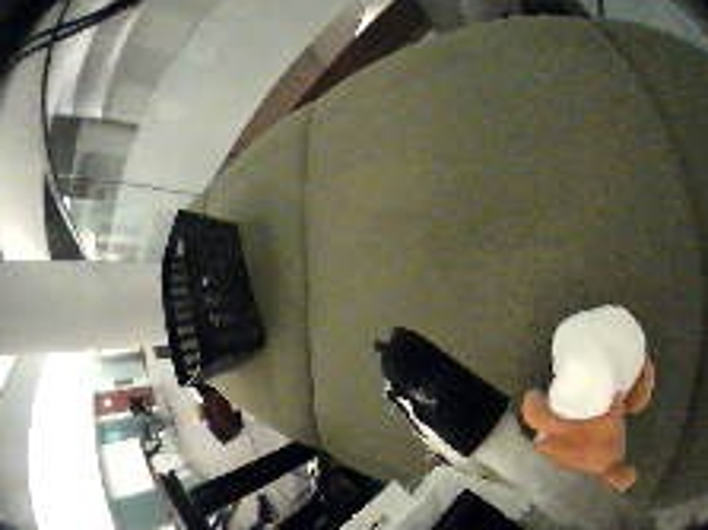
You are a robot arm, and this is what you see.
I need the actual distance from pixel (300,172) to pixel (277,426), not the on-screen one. 54.9 centimetres.
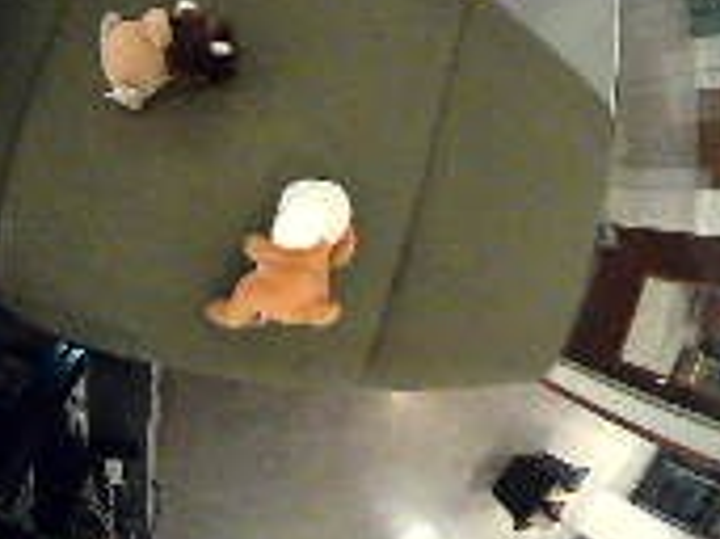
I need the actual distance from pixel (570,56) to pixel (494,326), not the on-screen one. 246.0 centimetres.
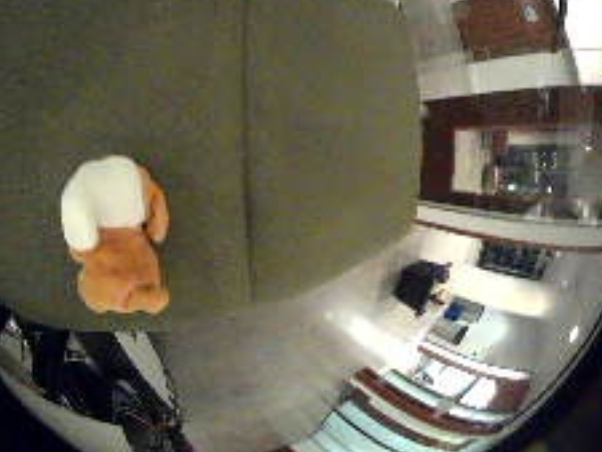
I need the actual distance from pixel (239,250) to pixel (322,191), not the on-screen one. 17.1 centimetres.
